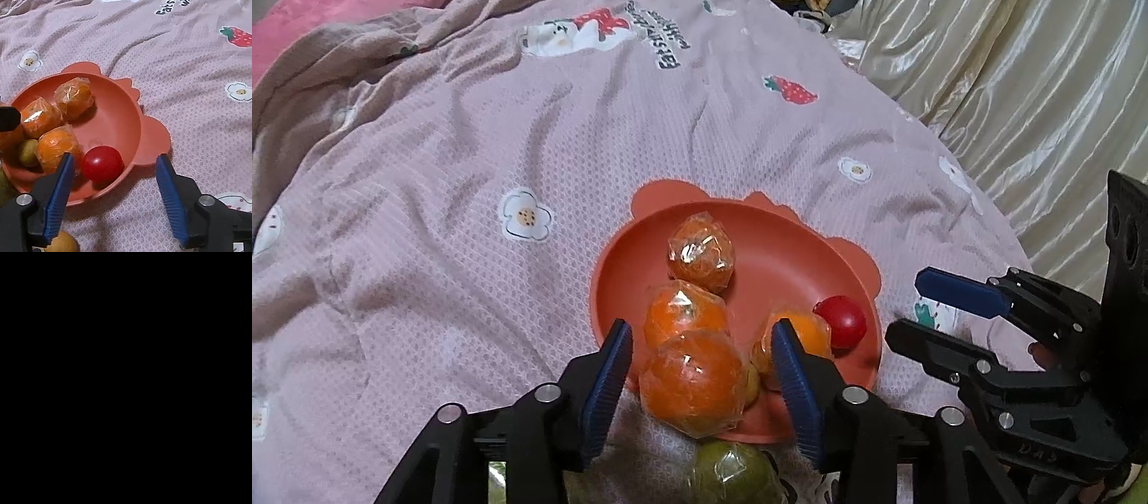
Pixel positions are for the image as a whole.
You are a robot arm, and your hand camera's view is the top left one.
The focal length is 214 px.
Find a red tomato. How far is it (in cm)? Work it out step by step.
Position in the image: (102, 164)
Opposite edges: (85, 179), (118, 151)
Apparent size = sqrt((118 - 85)^2 + (179 - 151)^2) = 43 px
True size ≈ 3.3 cm
Depth = focal length * true size / apparent size = 214 * 3.3 / 43 = 16.4 cm
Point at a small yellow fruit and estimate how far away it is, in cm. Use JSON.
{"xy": [61, 248], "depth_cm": 12.5}
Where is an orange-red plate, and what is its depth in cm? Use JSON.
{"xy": [117, 114], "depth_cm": 20.3}
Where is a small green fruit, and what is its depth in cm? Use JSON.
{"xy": [28, 152], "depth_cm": 17.3}
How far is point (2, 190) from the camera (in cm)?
15.2
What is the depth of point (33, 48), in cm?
28.2
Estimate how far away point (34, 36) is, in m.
0.313
